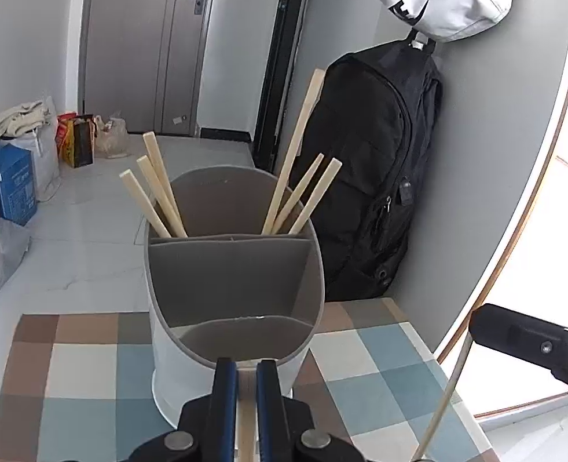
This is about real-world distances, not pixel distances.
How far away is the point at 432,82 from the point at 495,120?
10.3 centimetres

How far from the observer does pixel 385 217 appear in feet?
1.542

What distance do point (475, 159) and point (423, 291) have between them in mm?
212

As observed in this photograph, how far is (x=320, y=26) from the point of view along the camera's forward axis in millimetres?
1016

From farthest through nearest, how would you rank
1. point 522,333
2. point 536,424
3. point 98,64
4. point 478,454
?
point 98,64 > point 536,424 > point 478,454 > point 522,333

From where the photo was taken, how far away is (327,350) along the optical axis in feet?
1.075

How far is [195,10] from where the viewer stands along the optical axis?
181.1 cm

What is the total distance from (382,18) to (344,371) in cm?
67.8

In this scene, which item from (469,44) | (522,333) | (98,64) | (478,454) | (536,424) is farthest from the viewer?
(98,64)

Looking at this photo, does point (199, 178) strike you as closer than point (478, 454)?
Yes

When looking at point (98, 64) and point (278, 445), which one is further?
point (98, 64)

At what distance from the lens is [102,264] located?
0.961 m

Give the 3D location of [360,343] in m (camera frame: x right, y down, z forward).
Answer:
(0.080, 0.112, 0.345)

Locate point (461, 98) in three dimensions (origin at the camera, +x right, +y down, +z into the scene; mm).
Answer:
(250, -192, 434)

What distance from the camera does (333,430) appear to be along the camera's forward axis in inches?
9.77

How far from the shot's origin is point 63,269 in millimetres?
896

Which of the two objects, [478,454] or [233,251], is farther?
[478,454]

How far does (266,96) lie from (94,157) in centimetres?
105.0

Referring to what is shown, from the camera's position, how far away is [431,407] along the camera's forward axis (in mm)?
284

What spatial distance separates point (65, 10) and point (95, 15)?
0.711 ft

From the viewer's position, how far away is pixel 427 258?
20.09 inches

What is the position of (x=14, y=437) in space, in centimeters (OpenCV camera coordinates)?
(-18.8, 13.9, 16.5)

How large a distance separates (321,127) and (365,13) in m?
0.405
